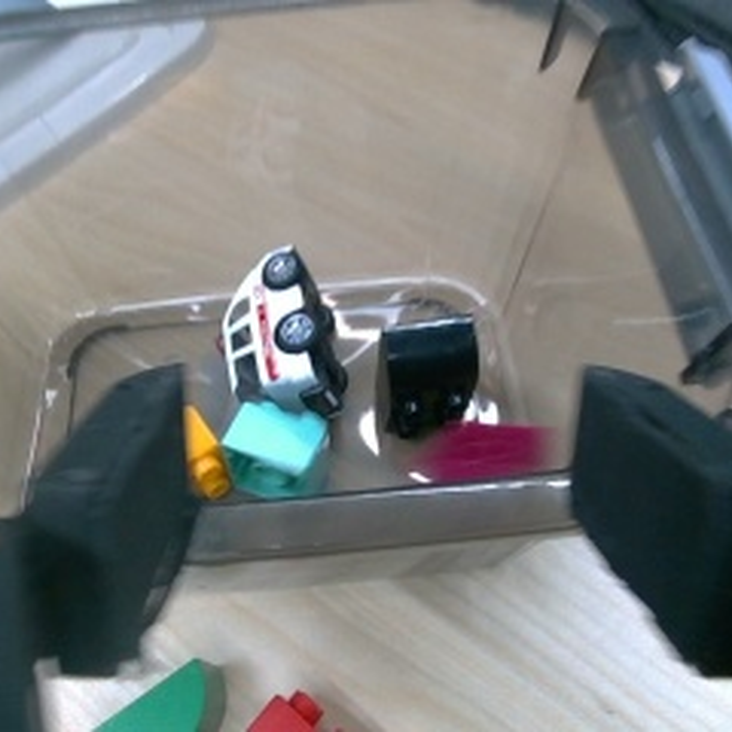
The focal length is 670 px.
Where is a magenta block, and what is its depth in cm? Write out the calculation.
Position in the image: (483, 452)
Edge pixels: (422, 452), (544, 452)
Size in the image = 544 - 422 = 122 px
Physical size ~ 4.4 cm
Depth = focal length * physical size / size in the image = 670 * 4.4 / 122 = 24.2 cm
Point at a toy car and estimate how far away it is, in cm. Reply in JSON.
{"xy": [288, 327], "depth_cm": 23.2}
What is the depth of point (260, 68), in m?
0.211
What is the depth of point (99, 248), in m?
0.271
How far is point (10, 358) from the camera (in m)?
0.274
